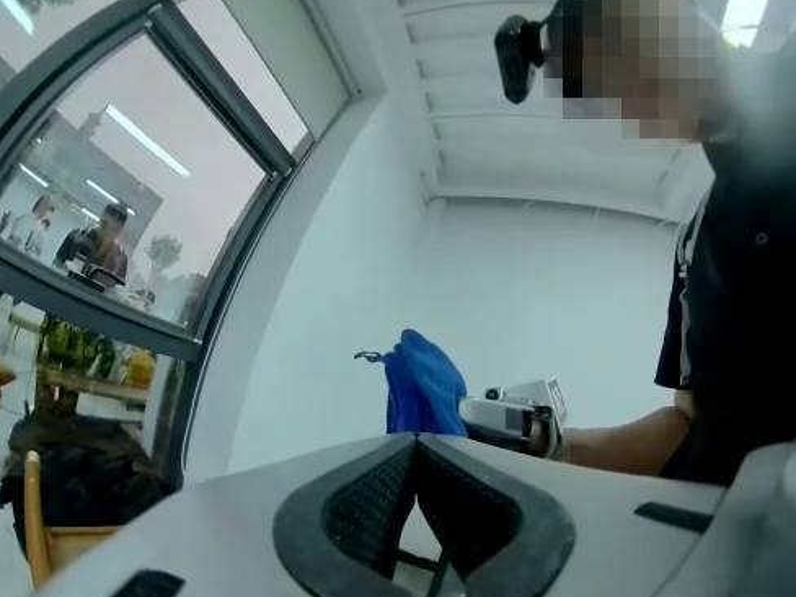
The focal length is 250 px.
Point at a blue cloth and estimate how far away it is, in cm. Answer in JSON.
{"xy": [423, 382], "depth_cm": 18.6}
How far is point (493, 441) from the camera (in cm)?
19.8
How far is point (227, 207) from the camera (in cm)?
75.0
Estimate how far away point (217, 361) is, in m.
0.691
